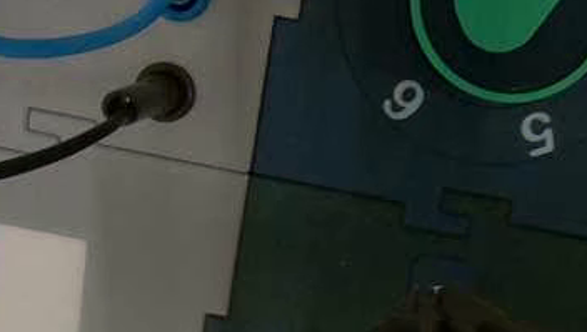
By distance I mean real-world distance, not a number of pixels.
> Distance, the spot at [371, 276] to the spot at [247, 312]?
32 mm
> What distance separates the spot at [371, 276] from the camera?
174 mm
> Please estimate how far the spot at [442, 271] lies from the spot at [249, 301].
48 mm
